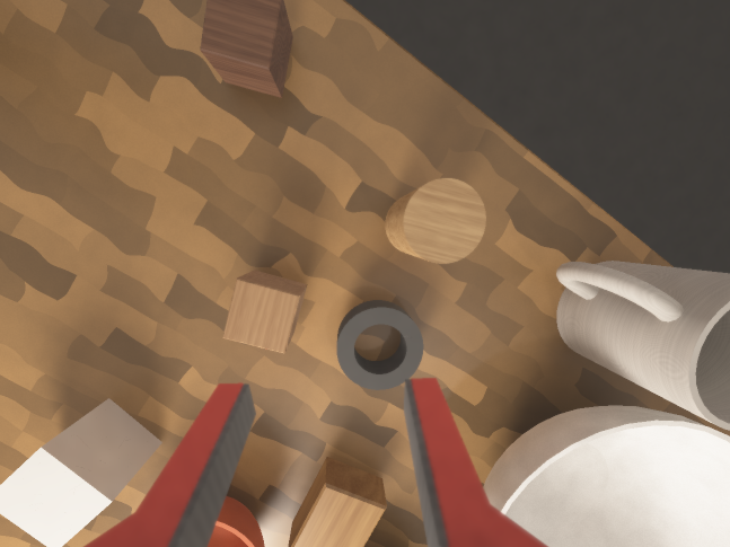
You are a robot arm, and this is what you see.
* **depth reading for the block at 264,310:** 15.6 cm
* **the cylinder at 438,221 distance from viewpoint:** 13.4 cm
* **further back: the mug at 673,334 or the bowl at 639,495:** The bowl
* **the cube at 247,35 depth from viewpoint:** 14.0 cm
